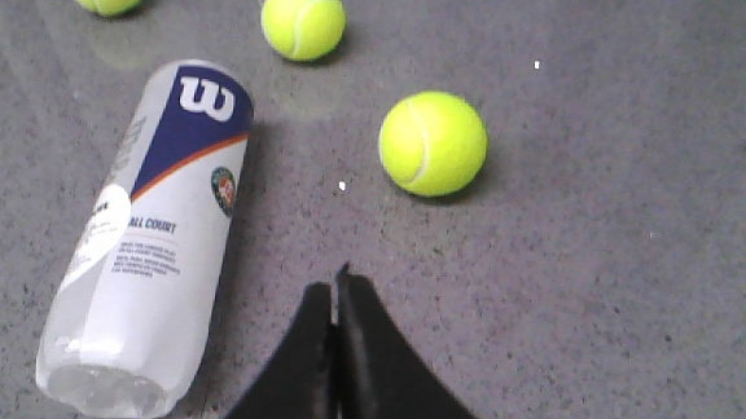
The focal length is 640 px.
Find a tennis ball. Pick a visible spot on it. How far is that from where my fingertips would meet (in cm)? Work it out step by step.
Where the fingertips would meet: at (343, 327), depth ≈ 11.7 cm
Tennis ball: at (433, 135), depth ≈ 37.2 cm
Forward = object depth − fingertip depth = 37.2 − 11.7 = 25.5 cm
Right of the fingertips ≈ 5.9 cm
Down from the fingertips ≈ -4.2 cm
Distance = √(forward² + right² + down²) = √(25.5² + 5.9² + (-4.2)²) = 26.5 cm
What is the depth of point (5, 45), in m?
0.570
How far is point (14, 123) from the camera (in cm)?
48.7
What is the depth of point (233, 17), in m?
0.591
